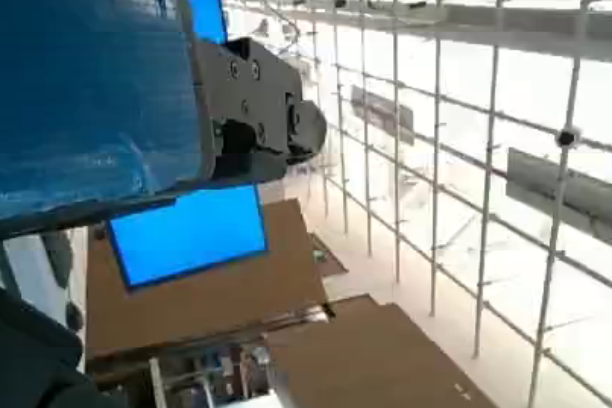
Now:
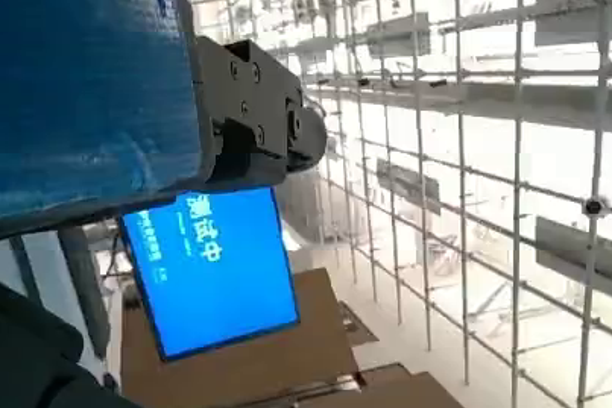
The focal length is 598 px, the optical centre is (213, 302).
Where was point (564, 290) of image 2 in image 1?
[532, 223]
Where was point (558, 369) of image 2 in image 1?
[521, 300]
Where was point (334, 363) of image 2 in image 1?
[303, 294]
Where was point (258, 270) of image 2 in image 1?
[227, 197]
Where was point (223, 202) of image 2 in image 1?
hidden
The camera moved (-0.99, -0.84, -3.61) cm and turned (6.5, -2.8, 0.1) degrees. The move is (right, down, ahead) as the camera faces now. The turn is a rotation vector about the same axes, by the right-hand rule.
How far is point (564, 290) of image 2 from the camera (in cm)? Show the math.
In image 1: (532, 223)
Lens distortion: small
Corrected for the turn = (532, 223) rotated by (-6.5, 2.8, -0.1) degrees = (568, 289)
Parallax in x = 568 - 564 = 4 px, too small to triangulate
Depth ≈ 350.8 cm
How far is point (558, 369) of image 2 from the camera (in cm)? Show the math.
In image 1: (521, 300)
Lens distortion: small
Corrected for the turn = (521, 300) rotated by (-6.5, 2.8, -0.1) degrees = (561, 368)
Parallax in x = 561 - 558 = 3 px, too small to triangulate
Depth ≈ 361.0 cm
